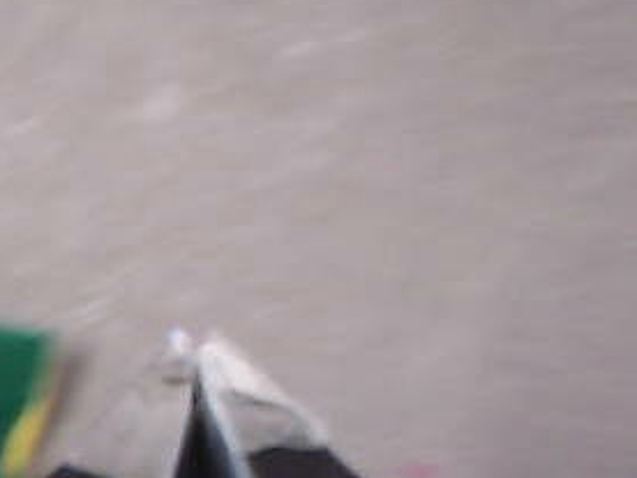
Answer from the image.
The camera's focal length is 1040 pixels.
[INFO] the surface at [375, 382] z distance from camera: 449mm
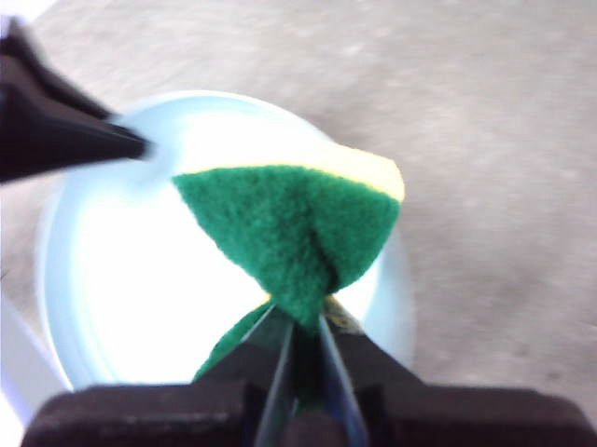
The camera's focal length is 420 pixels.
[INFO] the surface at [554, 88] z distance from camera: 390mm
